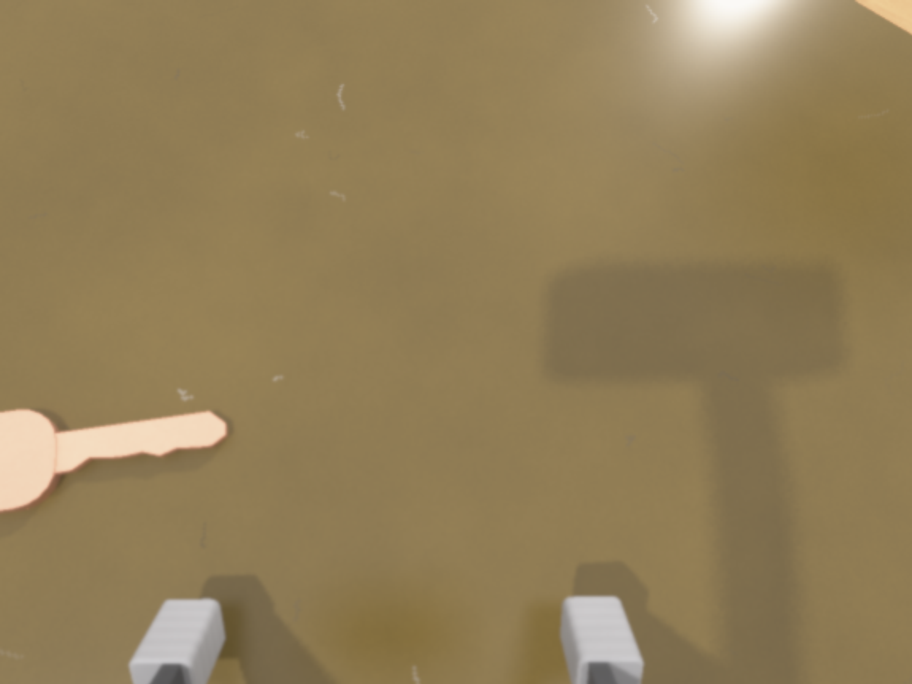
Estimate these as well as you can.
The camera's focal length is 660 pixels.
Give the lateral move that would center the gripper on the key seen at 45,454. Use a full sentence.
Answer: Lining my fingers up with the key seen at 45,454 takes a sideways move of 7.1 cm left.
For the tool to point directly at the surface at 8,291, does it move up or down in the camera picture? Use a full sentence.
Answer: As shown by the wrist cam, the gripper reaches the surface at 8,291 in aim by moving up.
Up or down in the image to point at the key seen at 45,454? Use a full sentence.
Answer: In this camera frame, the fingers aim at the key seen at 45,454 once they move up.
